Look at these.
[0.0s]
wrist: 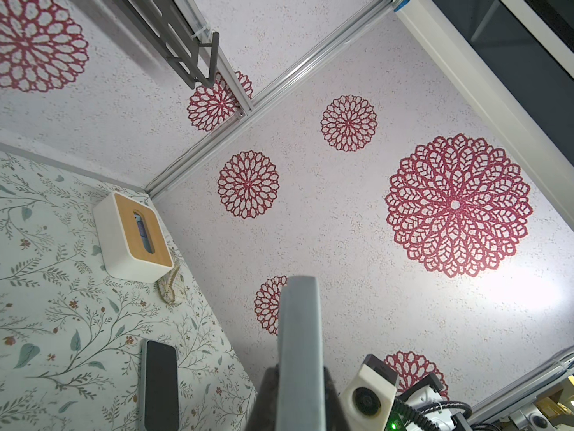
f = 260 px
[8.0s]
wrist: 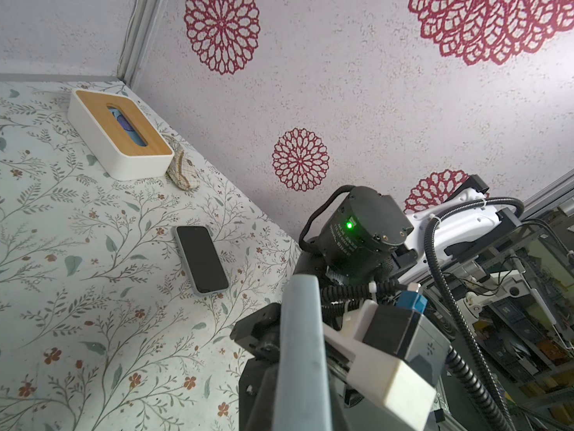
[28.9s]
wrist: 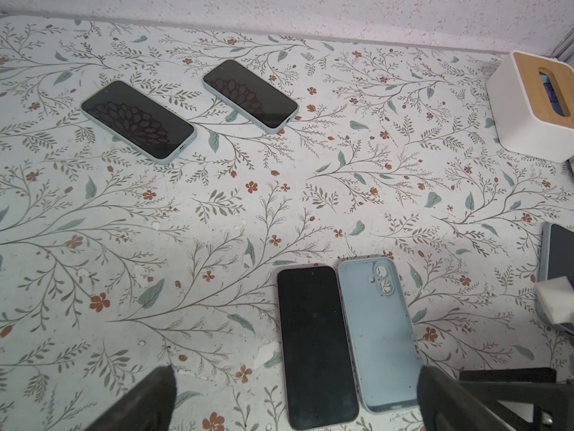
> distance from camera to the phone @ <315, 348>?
27.5 cm
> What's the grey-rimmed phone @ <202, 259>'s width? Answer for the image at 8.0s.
7.3 cm
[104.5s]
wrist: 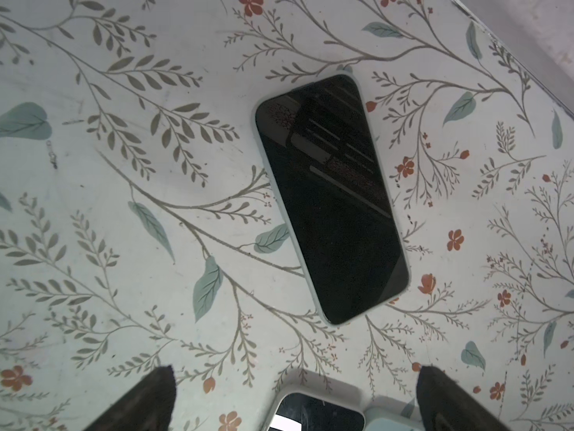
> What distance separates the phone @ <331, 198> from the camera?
17.4 cm
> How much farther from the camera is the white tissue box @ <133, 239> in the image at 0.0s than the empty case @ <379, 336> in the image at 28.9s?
25.2 cm
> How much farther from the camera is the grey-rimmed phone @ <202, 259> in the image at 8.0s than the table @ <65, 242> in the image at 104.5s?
37.3 cm
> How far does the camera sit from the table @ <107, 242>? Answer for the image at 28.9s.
29.7 cm
